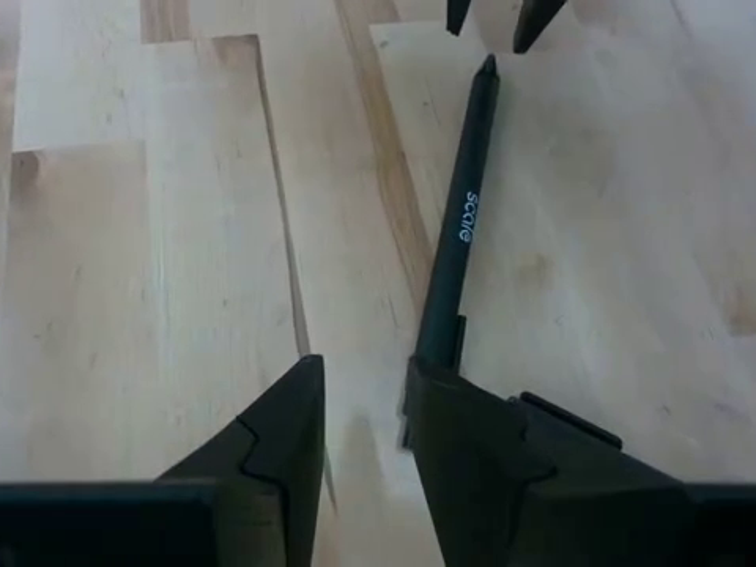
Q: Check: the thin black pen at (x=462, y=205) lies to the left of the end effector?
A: No.
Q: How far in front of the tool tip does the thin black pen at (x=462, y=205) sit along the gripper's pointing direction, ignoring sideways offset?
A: Something like 0.071 meters.
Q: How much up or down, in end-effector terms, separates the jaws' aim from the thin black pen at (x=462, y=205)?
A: 0.023 meters up in the tool frame.
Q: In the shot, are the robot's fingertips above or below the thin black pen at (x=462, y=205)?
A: In the shot, the robot's fingertips are below the thin black pen at (x=462, y=205).
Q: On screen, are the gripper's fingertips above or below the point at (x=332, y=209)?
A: The gripper's fingertips appear below the point at (x=332, y=209) in the photo.
